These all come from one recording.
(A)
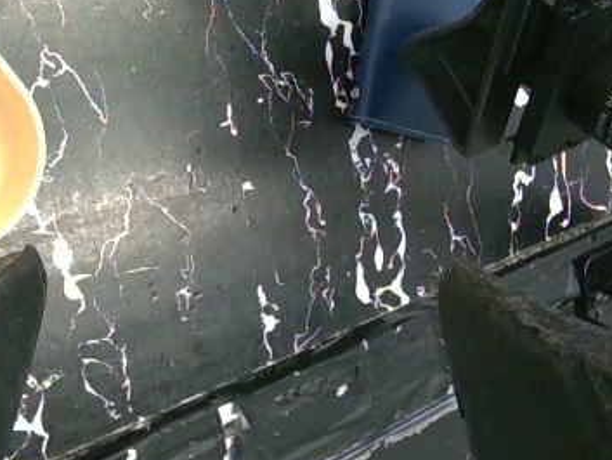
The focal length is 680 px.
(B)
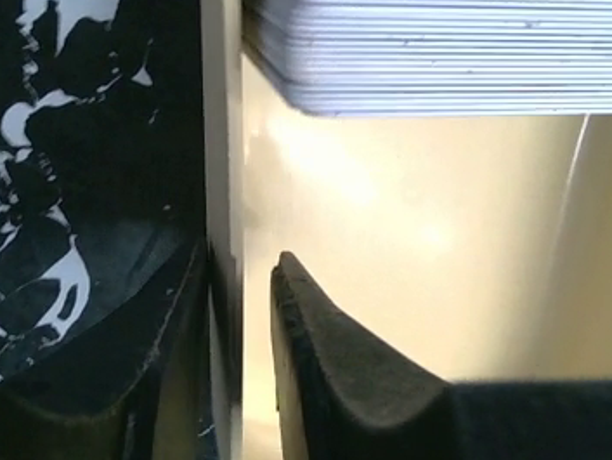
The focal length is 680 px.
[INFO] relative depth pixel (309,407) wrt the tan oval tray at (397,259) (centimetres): -11
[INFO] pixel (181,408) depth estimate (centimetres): 9
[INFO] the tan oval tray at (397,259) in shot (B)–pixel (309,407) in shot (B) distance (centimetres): 11
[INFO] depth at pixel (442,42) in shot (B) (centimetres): 10
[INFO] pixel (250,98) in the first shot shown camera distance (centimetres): 33
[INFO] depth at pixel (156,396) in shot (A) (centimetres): 33
